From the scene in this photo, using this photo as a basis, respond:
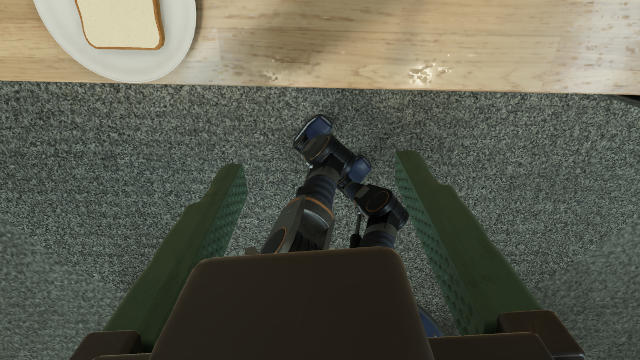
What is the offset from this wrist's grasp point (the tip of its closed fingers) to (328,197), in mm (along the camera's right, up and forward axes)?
(22, -50, 722)

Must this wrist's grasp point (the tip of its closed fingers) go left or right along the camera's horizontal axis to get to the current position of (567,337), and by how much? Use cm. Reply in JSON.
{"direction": "right", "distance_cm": 4.9}

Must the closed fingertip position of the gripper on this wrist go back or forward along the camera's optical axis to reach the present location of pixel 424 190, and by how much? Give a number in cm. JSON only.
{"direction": "back", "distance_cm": 4.1}

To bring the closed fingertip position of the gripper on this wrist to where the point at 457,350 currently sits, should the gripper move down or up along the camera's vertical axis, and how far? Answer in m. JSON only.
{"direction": "down", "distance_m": 0.033}

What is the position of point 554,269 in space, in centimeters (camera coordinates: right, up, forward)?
(125.8, -48.0, 182.2)

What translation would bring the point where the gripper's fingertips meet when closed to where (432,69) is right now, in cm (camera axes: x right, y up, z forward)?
(15.7, 15.1, 30.6)

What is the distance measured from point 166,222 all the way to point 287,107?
0.851 metres

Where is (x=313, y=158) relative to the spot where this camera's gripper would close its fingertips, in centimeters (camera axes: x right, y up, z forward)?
(-1.9, 6.0, 83.4)

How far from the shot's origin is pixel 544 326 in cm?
7.0

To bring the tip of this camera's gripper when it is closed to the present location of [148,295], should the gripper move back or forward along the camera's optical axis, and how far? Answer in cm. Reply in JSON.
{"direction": "back", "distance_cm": 7.9}

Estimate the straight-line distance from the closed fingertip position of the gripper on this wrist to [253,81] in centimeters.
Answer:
35.5

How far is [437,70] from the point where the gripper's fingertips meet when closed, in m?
0.379

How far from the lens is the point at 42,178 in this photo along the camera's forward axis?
1.572m

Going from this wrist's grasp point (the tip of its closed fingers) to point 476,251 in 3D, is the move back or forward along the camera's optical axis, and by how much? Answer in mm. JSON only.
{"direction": "back", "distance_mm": 75}

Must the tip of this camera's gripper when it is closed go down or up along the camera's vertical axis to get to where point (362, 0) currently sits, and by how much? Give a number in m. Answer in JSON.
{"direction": "up", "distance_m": 0.227}

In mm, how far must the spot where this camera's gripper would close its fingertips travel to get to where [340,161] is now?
828

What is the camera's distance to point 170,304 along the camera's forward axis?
0.286 ft

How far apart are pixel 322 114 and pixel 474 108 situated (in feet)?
2.091

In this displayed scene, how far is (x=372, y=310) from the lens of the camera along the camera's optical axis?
0.130 feet

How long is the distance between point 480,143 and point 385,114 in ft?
1.473
